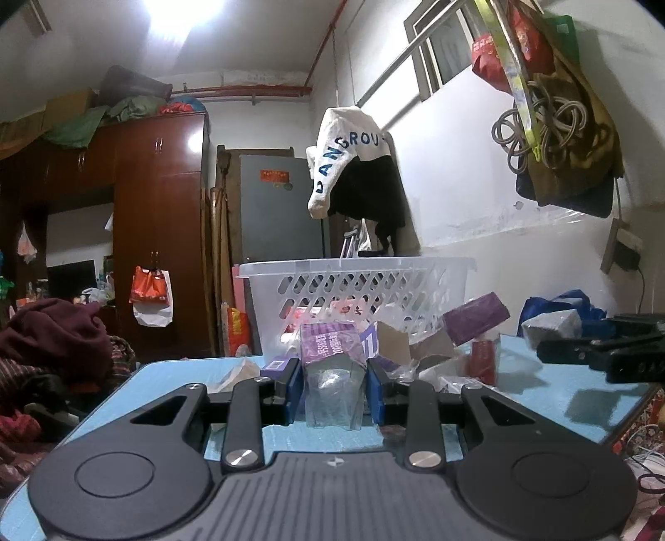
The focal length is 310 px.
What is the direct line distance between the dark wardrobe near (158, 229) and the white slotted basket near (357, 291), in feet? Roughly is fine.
8

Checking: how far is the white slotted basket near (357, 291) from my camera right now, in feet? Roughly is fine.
1

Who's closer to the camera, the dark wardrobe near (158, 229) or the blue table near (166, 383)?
blue table

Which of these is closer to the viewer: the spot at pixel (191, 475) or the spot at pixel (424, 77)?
spot at pixel (191, 475)

